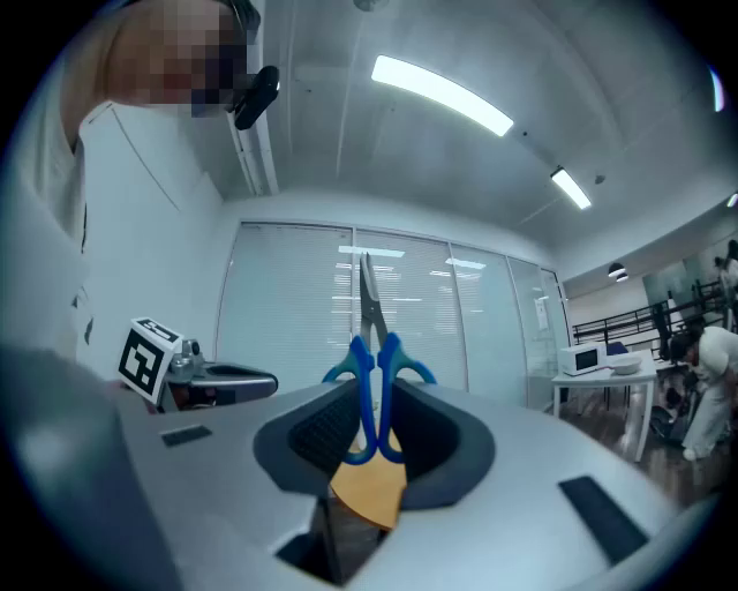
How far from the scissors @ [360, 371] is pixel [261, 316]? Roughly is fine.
1.4 m.
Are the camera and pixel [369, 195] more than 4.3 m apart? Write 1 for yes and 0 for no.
0
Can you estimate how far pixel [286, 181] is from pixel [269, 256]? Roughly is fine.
0.9 m.
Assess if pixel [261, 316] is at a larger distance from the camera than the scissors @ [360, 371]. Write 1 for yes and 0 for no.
1
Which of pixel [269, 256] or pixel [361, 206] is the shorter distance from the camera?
Pixel [269, 256].
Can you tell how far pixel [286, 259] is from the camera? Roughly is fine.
1.4 m.
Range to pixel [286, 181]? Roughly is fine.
1.6 m.
